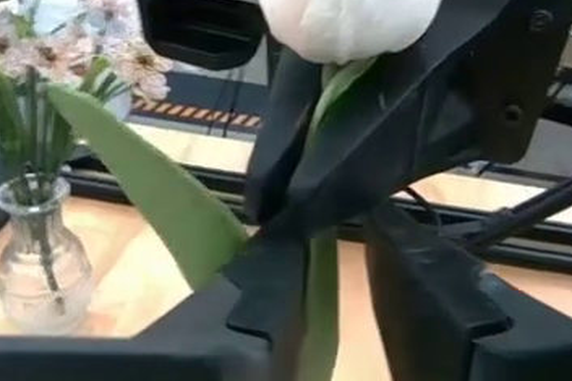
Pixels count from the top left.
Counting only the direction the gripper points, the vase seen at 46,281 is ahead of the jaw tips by 0.252 m.
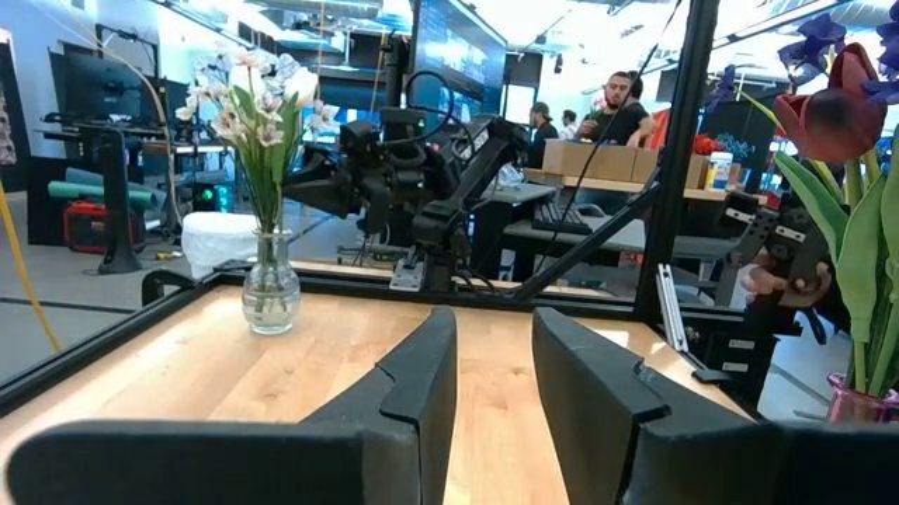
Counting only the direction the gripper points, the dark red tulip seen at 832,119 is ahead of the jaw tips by 0.127 m.
